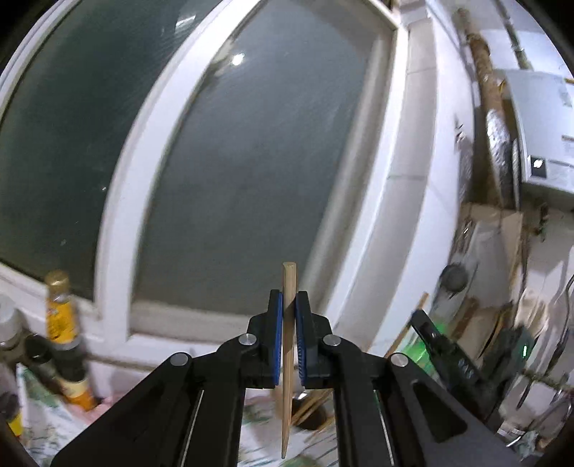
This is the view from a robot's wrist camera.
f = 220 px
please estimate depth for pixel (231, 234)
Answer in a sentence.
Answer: In camera coordinates, pixel (231, 234) has a depth of 11.7 inches.
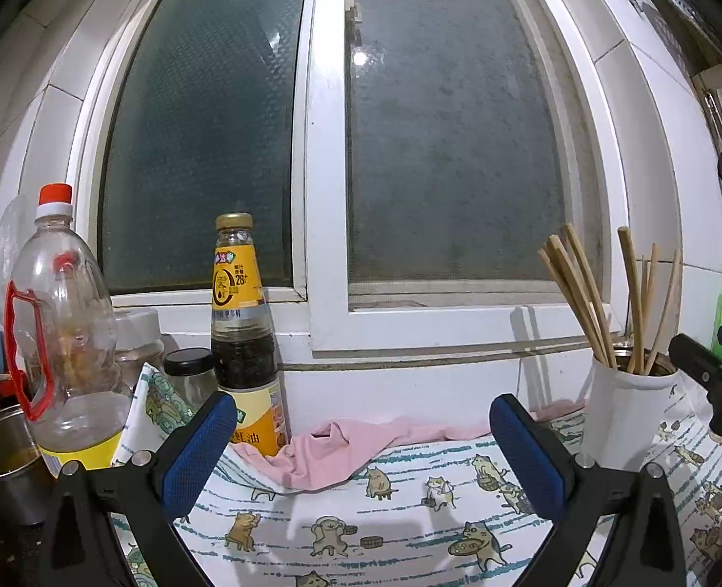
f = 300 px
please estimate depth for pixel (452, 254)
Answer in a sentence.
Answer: In camera coordinates, pixel (452, 254) has a depth of 11.8 inches.
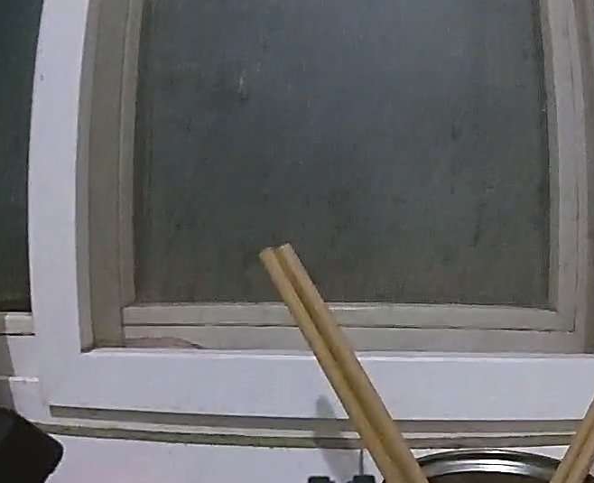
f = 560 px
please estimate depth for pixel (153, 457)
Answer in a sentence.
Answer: In camera coordinates, pixel (153, 457) has a depth of 12.7 inches.
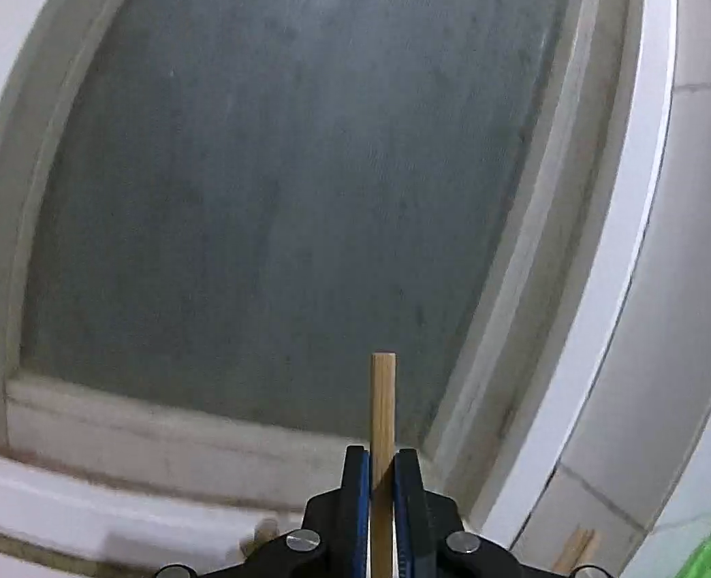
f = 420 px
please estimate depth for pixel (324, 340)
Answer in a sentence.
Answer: In camera coordinates, pixel (324, 340) has a depth of 9.9 inches.
